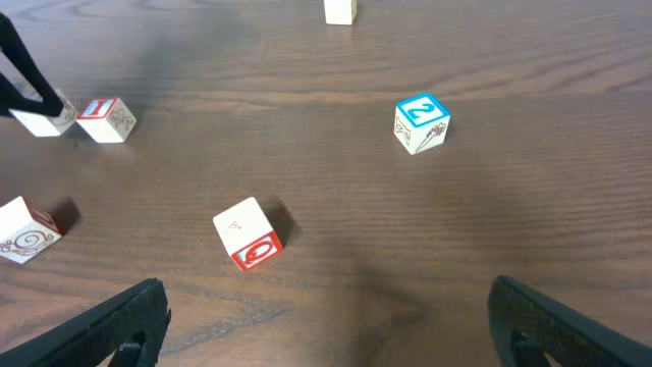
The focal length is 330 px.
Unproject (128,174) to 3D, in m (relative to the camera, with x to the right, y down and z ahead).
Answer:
(-0.166, -0.006, 0.280)

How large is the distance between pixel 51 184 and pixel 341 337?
0.28m

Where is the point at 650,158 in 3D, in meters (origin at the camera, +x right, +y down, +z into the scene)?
(0.234, -0.017, 0.234)

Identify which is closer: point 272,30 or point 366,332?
point 366,332

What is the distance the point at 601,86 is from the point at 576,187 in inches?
4.69

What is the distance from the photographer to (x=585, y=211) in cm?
21.6

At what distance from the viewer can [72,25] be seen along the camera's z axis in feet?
1.50

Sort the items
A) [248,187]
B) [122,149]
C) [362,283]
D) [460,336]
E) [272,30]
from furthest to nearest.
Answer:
[272,30] → [122,149] → [248,187] → [362,283] → [460,336]

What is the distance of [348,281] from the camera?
207 mm

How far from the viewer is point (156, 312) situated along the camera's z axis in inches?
3.65

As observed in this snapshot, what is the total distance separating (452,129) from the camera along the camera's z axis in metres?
0.27

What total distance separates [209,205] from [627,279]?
273 millimetres

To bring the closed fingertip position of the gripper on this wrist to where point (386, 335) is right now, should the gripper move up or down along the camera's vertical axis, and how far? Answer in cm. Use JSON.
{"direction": "down", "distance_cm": 5.2}

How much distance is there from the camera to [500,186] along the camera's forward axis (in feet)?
0.77

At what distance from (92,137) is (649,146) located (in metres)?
0.47

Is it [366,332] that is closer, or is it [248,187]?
[366,332]

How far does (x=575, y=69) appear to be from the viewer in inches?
11.60

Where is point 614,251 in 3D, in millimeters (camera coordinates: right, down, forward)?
(178, 42, 199)

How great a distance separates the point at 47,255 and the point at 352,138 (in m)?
0.25

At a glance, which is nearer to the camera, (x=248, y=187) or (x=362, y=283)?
(x=362, y=283)

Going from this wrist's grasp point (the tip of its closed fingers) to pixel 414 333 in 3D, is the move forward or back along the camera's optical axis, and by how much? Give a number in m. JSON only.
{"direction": "forward", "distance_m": 0.091}

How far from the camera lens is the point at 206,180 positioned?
0.876ft

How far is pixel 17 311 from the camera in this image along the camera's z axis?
0.719 feet

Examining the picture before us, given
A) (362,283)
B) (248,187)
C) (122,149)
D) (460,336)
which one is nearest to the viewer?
(460,336)

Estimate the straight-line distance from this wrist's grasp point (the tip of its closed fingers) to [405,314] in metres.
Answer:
0.12

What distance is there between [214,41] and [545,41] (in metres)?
0.36

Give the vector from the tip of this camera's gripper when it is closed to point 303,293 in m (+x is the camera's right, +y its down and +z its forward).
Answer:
(-0.012, 0.034, 0.111)
